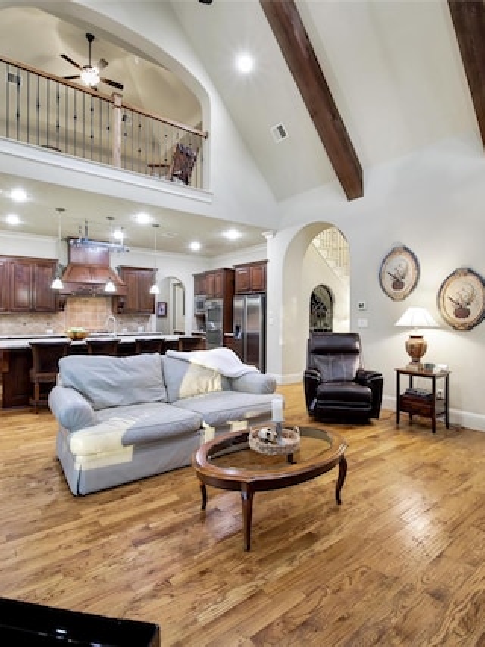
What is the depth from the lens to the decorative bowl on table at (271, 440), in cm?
233.4
